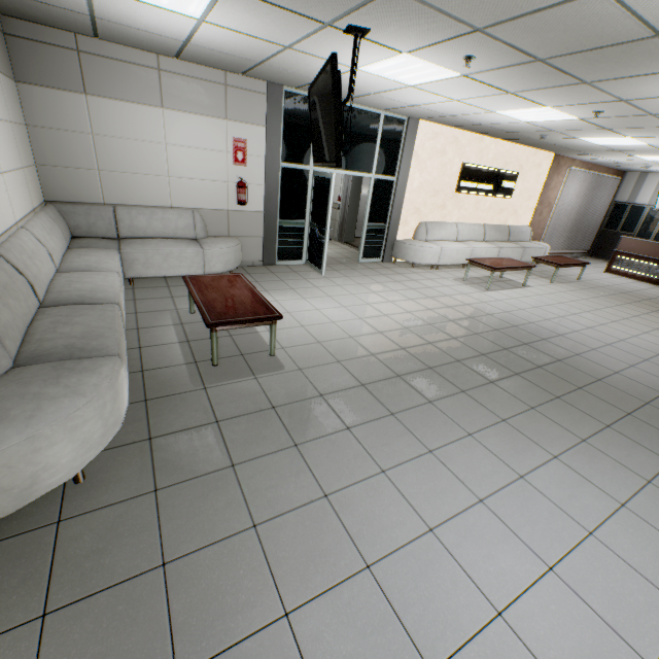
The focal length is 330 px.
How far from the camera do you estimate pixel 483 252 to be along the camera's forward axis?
9.23 meters

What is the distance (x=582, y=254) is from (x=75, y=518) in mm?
17617

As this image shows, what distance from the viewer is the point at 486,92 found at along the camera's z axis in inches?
189

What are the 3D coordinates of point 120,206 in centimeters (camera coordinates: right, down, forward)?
(-343, -202, 542)

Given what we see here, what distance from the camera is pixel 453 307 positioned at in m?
6.11

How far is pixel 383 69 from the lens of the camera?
4363 millimetres

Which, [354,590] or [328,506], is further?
[328,506]

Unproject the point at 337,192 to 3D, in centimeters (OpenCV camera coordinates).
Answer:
(24, -429, 1027)

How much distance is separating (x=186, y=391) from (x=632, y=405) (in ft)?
15.9

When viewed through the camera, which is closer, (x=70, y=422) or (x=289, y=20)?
(x=70, y=422)

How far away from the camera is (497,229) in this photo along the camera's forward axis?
10195 mm

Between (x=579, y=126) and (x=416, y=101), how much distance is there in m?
3.17

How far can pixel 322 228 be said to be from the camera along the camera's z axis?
6.78 meters

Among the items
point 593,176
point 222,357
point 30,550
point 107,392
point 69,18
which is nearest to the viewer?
point 30,550

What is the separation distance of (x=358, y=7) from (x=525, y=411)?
409 cm

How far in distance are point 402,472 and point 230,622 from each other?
4.69 feet

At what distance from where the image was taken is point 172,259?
17.7 ft

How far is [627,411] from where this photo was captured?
3.62 m

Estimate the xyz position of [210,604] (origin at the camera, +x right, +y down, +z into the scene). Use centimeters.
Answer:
(-59, 137, 164)

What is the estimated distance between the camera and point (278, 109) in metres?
6.04

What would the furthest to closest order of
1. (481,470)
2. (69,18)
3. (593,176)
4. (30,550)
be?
1. (593,176)
2. (69,18)
3. (481,470)
4. (30,550)

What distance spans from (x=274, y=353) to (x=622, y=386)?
4324 millimetres

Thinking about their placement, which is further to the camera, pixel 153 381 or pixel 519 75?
pixel 519 75
